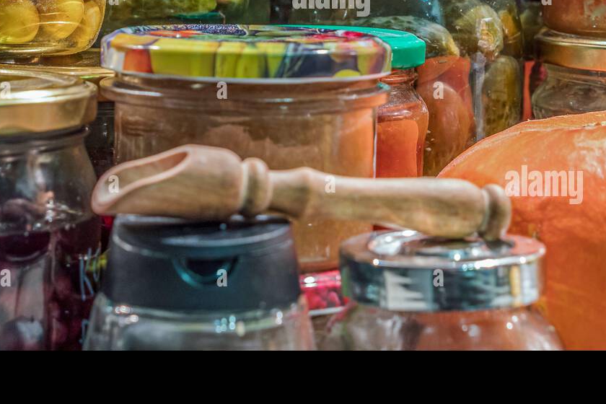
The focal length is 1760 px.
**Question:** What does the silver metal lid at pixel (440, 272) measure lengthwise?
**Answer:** 5.4 cm

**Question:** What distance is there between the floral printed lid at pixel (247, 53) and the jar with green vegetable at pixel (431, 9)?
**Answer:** 18.1 cm

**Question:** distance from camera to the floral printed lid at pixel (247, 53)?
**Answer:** 51.2 cm

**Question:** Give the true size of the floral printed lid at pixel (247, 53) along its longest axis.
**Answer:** 8.4 cm

